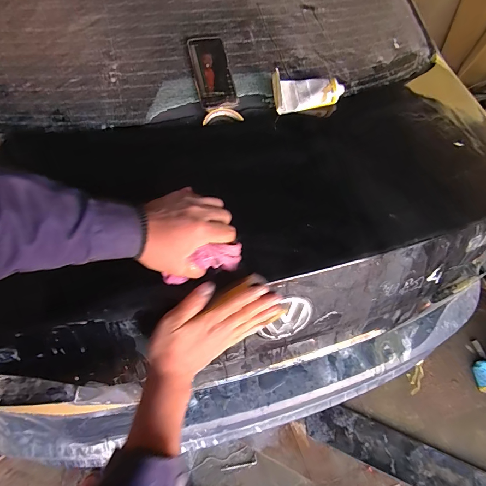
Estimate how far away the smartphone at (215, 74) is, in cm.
63.8
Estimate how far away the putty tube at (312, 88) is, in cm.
64.8
